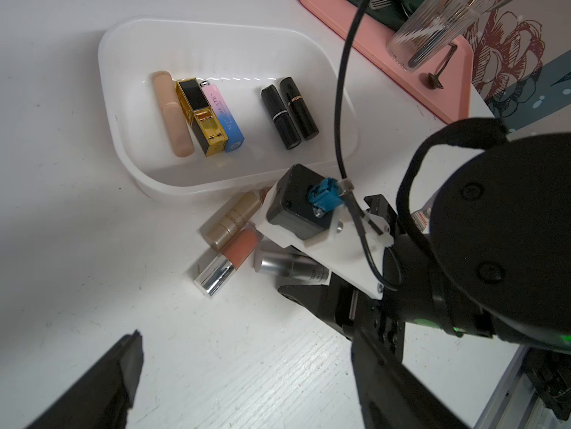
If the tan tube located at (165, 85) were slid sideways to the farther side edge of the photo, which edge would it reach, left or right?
Right.
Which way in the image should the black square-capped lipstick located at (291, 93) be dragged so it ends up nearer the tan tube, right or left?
Left.
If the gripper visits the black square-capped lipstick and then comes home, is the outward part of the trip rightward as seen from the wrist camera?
Yes.
